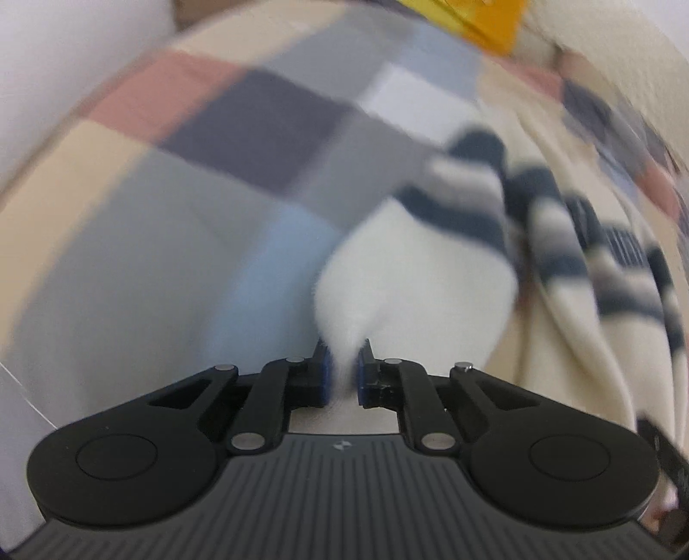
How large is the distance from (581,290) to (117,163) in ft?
1.524

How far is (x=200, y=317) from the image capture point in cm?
21.1

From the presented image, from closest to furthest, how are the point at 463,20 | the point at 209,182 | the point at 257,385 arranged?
the point at 257,385
the point at 209,182
the point at 463,20

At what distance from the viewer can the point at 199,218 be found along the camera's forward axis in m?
0.248

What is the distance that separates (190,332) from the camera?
20.4cm

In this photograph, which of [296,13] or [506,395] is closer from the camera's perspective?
[506,395]

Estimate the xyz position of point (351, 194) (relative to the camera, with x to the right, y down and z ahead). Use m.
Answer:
(0.006, -0.071, 0.296)

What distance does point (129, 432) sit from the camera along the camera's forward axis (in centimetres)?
5.5

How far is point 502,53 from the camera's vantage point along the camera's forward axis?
2.259ft

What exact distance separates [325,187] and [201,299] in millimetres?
150

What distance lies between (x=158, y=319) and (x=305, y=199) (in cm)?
15.9

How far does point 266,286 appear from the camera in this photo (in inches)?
9.24

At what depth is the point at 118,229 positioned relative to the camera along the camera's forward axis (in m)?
0.223

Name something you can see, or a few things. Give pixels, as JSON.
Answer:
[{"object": "cream sleeve", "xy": [414, 267]}]

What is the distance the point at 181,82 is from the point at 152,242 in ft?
0.806

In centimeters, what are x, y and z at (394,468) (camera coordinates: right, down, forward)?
(0.9, 3.8, 5.3)

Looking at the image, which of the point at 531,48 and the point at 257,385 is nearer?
the point at 257,385

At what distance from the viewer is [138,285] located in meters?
0.208
